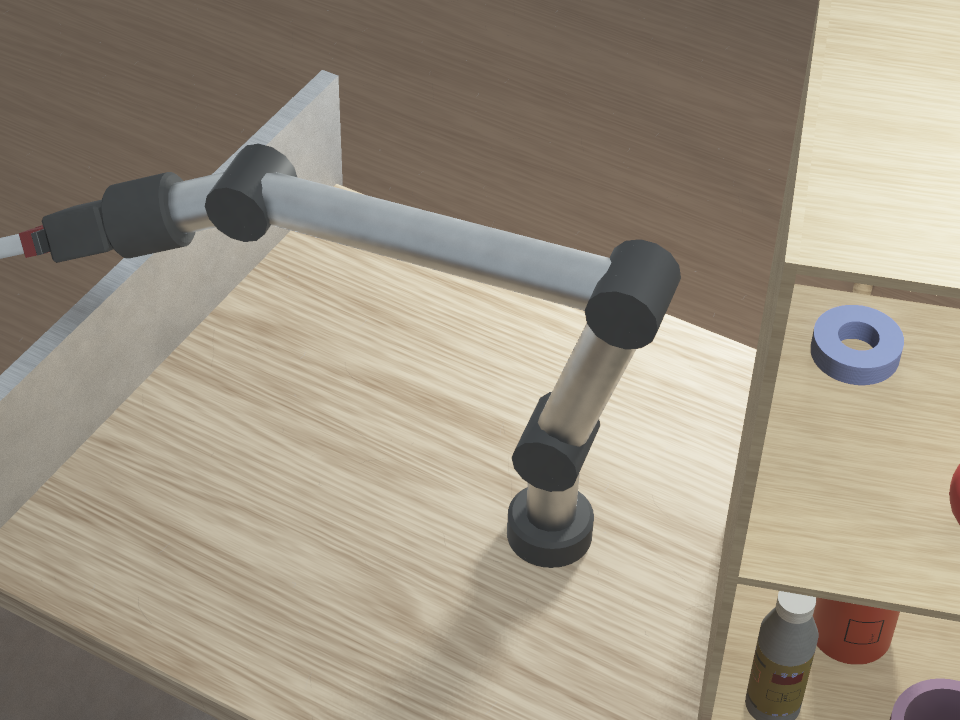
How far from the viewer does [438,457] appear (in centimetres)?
179.2

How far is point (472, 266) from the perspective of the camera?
60.23 inches

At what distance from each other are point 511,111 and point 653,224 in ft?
1.176

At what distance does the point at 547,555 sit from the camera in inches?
66.32

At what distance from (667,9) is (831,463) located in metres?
2.137

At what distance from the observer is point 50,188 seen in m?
3.026

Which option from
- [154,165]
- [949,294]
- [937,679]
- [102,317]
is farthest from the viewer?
[154,165]

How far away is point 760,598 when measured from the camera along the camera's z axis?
167.3 centimetres

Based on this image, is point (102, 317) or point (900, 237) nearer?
point (900, 237)

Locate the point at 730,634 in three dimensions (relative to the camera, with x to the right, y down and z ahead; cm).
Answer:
(21.7, 23.8, 164.5)

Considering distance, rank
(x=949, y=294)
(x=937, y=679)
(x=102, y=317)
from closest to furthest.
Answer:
(x=949, y=294) → (x=937, y=679) → (x=102, y=317)

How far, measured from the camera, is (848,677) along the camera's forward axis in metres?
1.616

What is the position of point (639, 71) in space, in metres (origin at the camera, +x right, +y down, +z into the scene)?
(0.276, -0.499, 3.277)

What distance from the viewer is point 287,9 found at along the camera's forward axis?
3383 mm

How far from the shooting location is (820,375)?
1.456 meters

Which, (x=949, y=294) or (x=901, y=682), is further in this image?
(x=901, y=682)

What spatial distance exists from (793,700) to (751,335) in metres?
1.316

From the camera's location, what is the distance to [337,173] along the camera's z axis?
81.17 inches

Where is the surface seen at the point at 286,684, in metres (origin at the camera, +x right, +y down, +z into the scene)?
(-0.164, 0.275, 1.608)

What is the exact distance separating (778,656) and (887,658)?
16.4 cm

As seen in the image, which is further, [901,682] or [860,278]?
[901,682]

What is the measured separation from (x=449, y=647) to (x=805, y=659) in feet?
1.022

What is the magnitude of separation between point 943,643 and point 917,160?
609 millimetres
